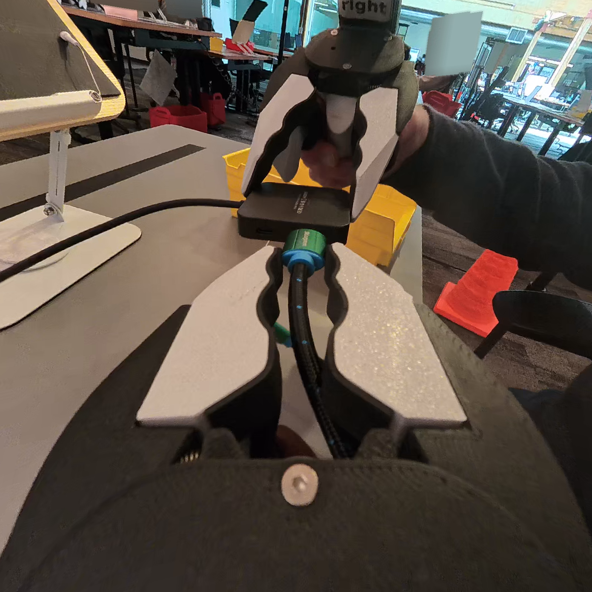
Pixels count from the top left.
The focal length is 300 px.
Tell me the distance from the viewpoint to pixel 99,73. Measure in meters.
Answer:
Approx. 0.36 m.
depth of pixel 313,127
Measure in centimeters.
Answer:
Approx. 23 cm.
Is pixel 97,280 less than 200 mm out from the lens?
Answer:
No.
